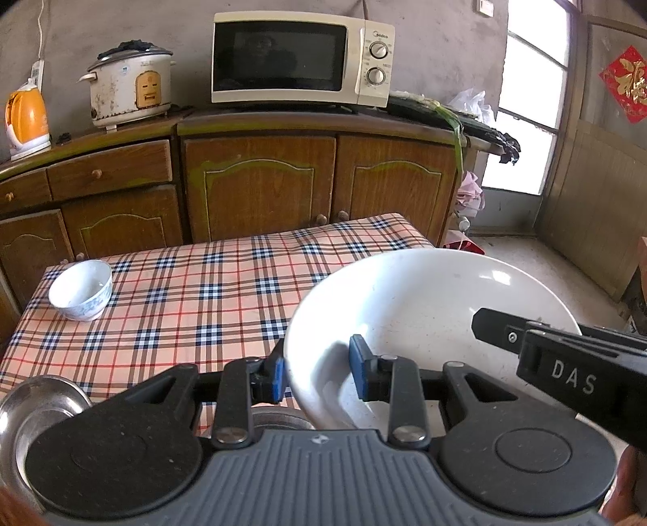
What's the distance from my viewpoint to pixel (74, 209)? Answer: 59.7 centimetres
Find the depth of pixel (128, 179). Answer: 58.8 centimetres
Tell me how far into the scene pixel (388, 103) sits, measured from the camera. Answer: 79.4 centimetres
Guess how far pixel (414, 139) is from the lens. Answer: 71.1 centimetres
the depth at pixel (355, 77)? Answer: 64.8 centimetres
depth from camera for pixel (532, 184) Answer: 172.7 centimetres
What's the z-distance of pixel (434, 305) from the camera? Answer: 18.2 centimetres
